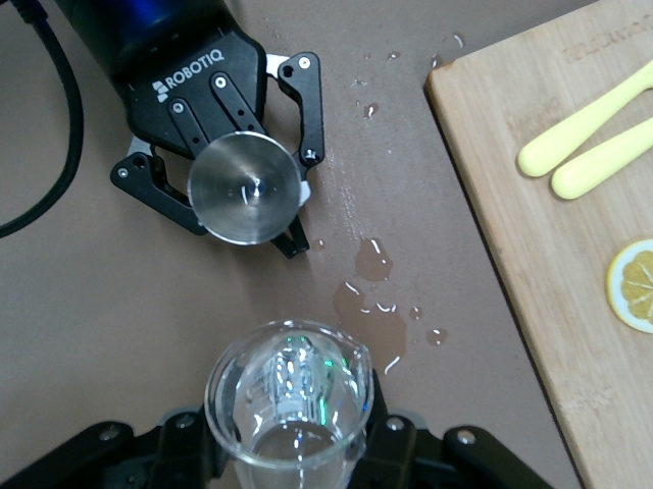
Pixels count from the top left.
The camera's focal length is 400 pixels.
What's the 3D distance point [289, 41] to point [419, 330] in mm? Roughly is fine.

226mm

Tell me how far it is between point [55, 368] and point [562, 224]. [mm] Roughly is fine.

372mm

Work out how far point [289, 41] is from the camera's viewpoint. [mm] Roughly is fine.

283mm

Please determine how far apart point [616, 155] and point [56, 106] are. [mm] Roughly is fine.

390mm

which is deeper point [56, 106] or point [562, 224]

point [56, 106]

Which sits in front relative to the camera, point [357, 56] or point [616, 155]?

point [616, 155]

